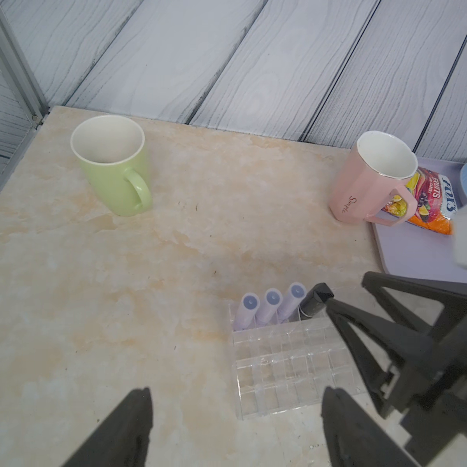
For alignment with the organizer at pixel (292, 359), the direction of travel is right.
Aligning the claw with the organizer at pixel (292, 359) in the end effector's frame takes 7 cm right and 16 cm down.
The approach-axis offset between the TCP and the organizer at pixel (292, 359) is 15 cm.
